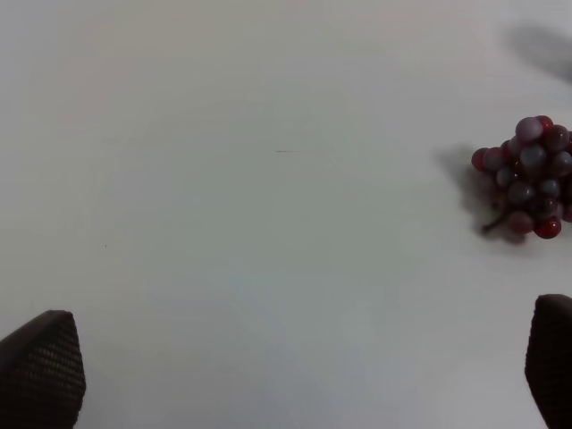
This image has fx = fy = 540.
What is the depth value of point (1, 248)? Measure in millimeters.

383 millimeters

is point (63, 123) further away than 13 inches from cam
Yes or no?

Yes

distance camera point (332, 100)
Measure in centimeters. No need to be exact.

48 centimeters

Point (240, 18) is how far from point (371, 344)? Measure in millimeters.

338 millimeters

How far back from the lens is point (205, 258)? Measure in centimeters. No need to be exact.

39 centimeters

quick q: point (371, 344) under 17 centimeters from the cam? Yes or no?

No

